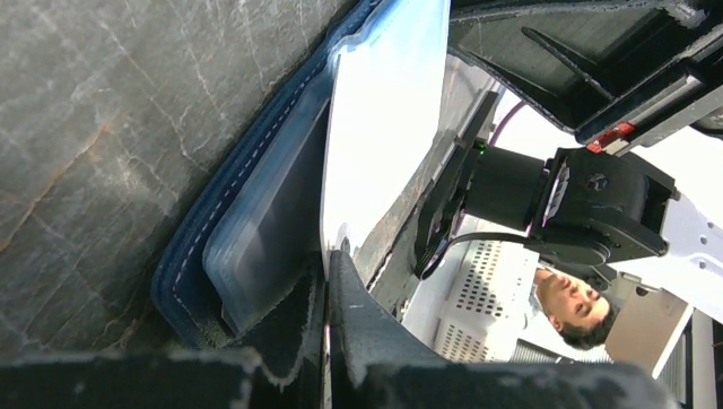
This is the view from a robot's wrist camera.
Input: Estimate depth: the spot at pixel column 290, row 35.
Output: It's about 115 mm away.
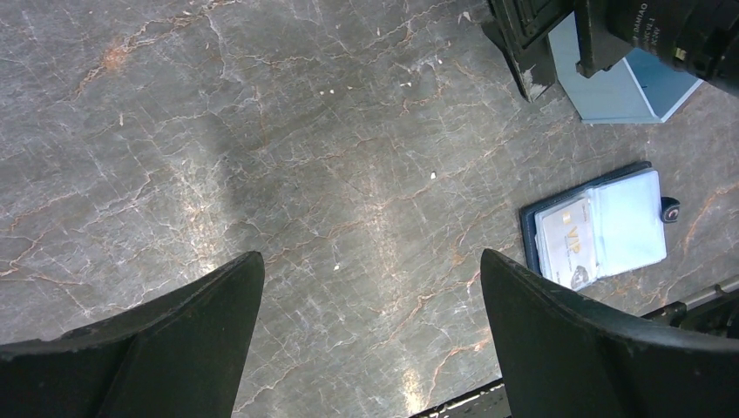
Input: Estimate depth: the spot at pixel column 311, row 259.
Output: It's about 288 mm away.
